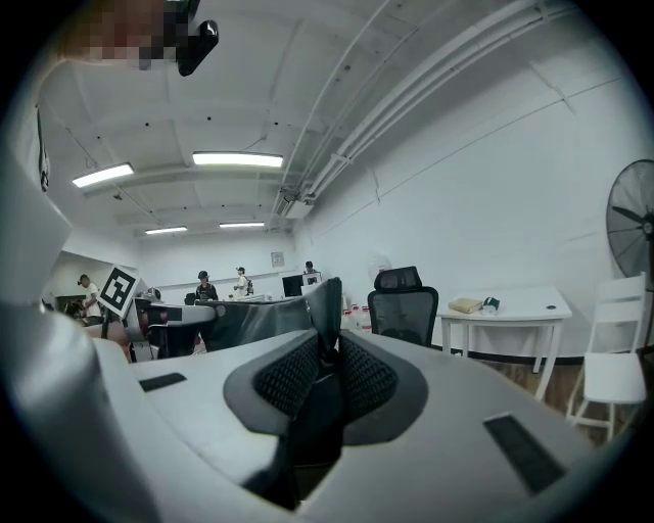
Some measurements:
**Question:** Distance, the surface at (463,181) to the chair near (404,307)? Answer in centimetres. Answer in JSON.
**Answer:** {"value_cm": 140}

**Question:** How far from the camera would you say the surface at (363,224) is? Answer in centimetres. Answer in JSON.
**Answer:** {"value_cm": 259}

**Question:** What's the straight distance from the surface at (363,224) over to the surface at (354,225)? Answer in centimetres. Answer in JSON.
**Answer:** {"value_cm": 25}

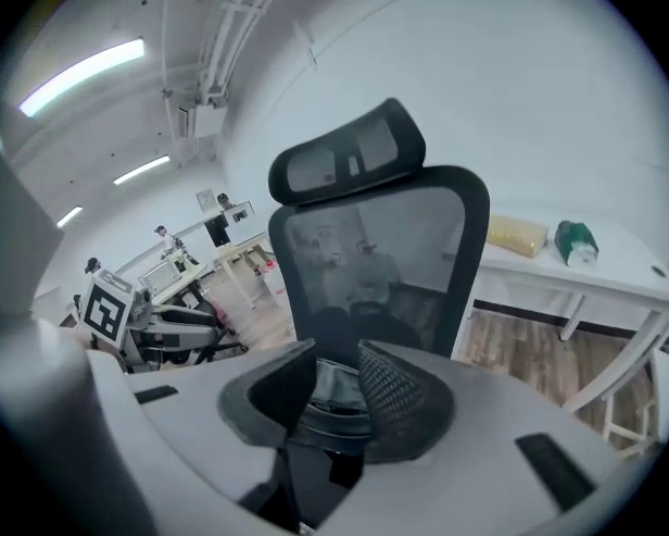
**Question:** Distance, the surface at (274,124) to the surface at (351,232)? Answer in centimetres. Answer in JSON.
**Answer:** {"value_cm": 216}

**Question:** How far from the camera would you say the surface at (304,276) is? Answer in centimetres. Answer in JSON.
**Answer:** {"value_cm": 47}

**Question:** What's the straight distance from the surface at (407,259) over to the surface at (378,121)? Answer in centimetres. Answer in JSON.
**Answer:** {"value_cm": 28}

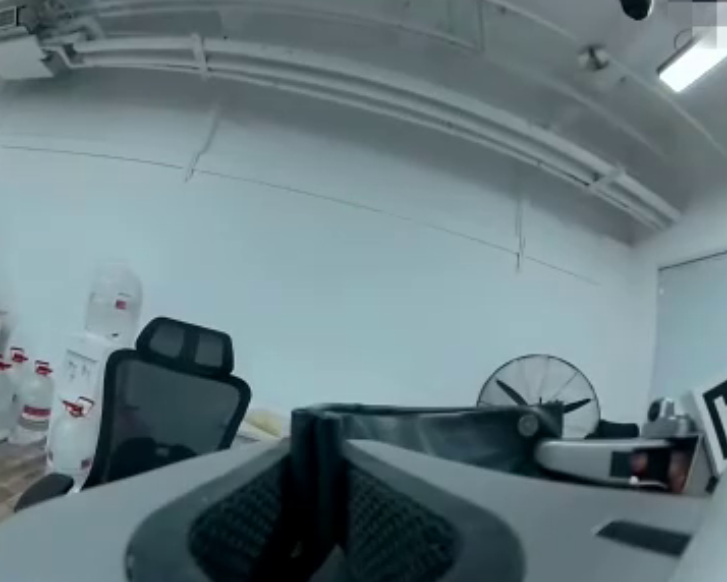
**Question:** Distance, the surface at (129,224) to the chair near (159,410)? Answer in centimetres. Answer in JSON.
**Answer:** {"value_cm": 162}

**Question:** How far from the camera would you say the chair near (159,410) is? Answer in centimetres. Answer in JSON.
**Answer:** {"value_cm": 91}

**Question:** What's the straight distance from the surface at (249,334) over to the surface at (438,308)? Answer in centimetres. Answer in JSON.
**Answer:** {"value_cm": 128}

